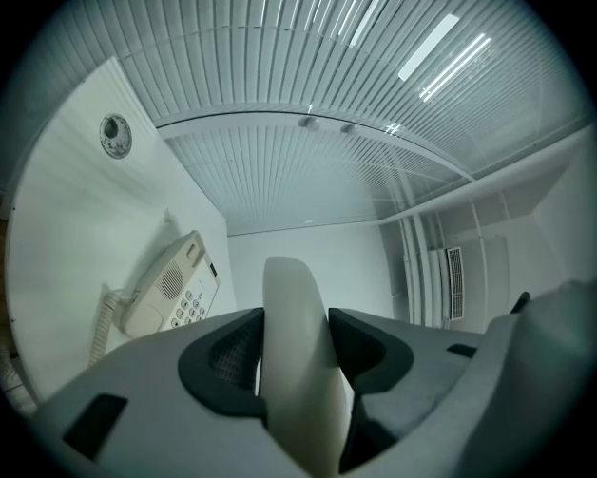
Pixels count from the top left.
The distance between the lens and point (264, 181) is 21.5 in.
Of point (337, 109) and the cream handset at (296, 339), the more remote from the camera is point (337, 109).
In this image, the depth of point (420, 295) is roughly 61.4 in.
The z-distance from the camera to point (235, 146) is 13.4 in.
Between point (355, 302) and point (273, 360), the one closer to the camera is point (273, 360).
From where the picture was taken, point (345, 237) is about 62.3 in away.
